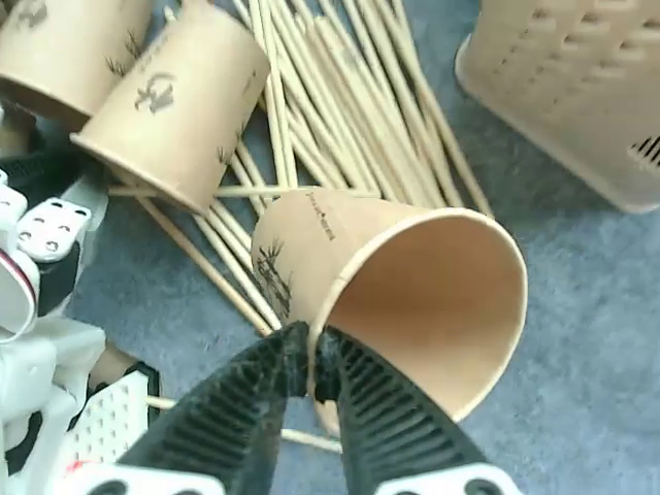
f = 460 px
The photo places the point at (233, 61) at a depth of 237 millimetres.
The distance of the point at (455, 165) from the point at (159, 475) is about 240 millimetres.
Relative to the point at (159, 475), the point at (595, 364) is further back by 197 millimetres.
